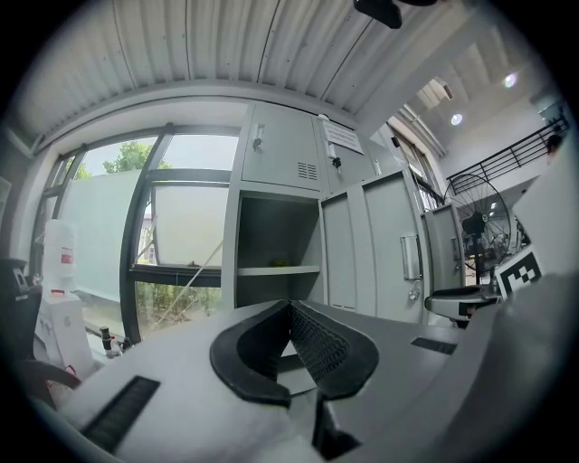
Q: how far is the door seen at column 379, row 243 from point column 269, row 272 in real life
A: 29.2 cm
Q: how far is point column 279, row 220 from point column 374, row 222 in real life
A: 41.8 cm
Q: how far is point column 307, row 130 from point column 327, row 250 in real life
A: 48.6 cm
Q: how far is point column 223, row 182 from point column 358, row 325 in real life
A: 129.2 cm
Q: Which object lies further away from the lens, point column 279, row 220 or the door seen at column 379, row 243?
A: Point column 279, row 220
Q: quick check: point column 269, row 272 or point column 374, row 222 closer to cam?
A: Point column 374, row 222
